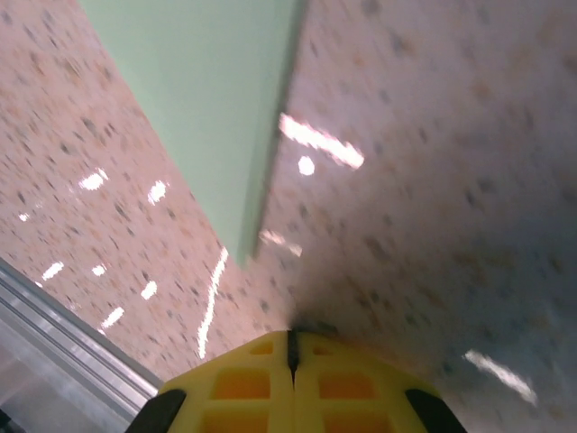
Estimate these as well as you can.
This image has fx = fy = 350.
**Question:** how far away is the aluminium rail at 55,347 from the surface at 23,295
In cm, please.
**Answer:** Roughly 4.3 cm.

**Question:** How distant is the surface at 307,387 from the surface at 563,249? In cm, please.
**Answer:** Roughly 4.7 cm.

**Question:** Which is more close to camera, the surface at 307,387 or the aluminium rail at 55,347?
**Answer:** The surface at 307,387.

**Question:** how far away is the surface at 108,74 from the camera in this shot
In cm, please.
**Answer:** Roughly 7.8 cm.

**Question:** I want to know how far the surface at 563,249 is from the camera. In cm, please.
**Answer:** Roughly 5.2 cm.

